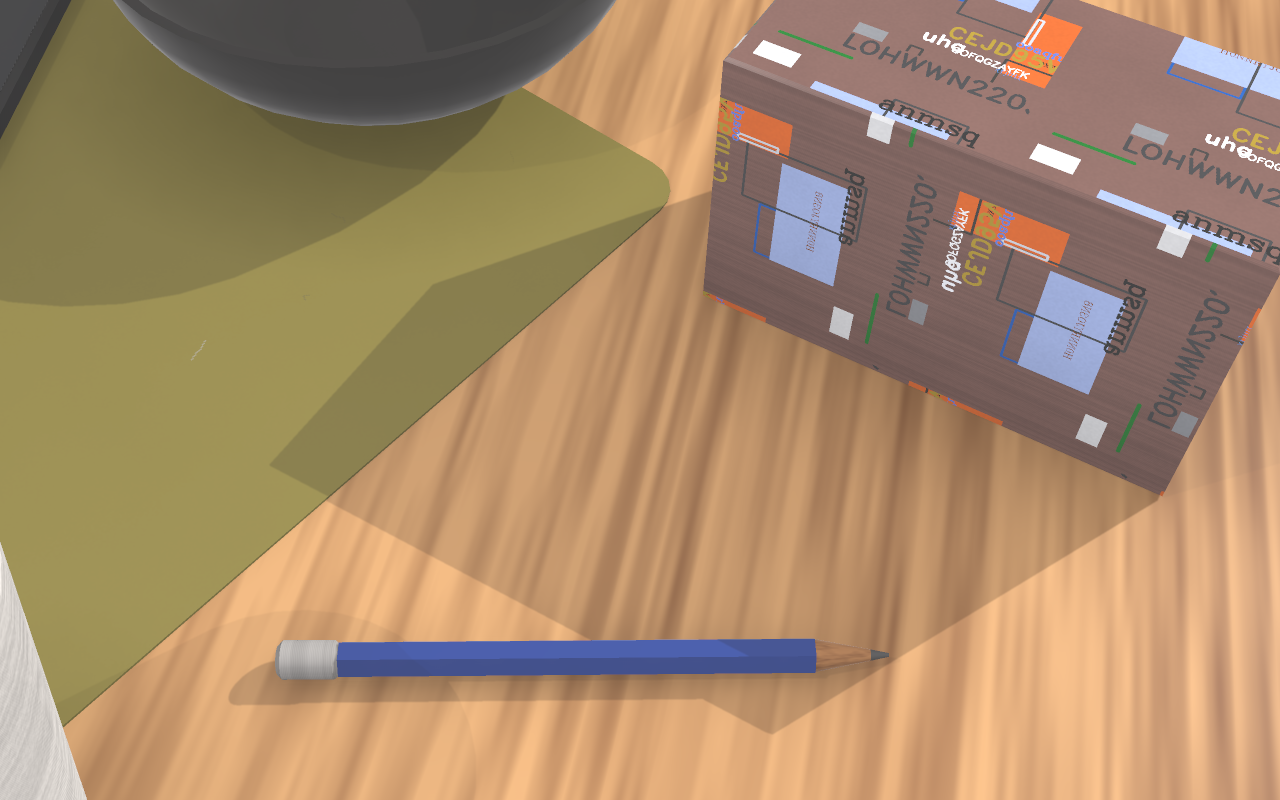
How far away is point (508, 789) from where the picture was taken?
29.3 centimetres

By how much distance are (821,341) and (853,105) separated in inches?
2.86

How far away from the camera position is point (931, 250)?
323mm

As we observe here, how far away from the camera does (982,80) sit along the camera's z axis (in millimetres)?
313

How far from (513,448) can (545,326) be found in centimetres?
3.8

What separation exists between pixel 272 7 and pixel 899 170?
0.212 m

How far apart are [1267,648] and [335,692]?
0.196 meters

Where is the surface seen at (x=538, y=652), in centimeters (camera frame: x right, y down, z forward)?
(-2.1, 5.1, 30.3)

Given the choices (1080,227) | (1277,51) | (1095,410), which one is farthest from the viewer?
(1277,51)

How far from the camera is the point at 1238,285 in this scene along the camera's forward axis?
288mm

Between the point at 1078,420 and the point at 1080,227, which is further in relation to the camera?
the point at 1078,420

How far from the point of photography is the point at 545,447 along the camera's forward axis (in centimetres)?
34.5

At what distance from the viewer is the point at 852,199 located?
32.5 cm

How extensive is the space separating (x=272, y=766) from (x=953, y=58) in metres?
0.202

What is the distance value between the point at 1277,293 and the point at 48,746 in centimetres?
30.5

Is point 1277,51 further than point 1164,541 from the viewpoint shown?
Yes

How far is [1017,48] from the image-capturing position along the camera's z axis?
320mm

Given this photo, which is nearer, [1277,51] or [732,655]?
[732,655]

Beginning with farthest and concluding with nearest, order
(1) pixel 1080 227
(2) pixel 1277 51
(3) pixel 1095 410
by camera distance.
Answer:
(2) pixel 1277 51, (3) pixel 1095 410, (1) pixel 1080 227

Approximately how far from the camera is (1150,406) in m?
0.322

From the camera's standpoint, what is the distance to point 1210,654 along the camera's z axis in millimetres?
316

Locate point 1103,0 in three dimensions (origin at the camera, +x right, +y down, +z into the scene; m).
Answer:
(0.141, -0.122, 0.454)

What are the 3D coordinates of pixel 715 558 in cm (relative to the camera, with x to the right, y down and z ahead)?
(1.7, 3.5, 32.7)
